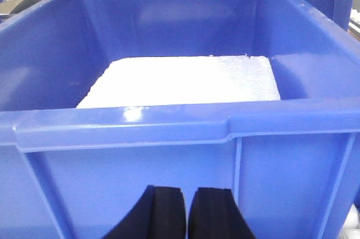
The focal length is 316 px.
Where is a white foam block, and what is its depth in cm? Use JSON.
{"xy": [181, 79], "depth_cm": 43.5}
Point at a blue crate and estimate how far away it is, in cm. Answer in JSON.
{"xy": [174, 142], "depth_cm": 17.7}
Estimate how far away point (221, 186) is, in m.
0.23
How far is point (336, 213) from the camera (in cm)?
24.3
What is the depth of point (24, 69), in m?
0.35
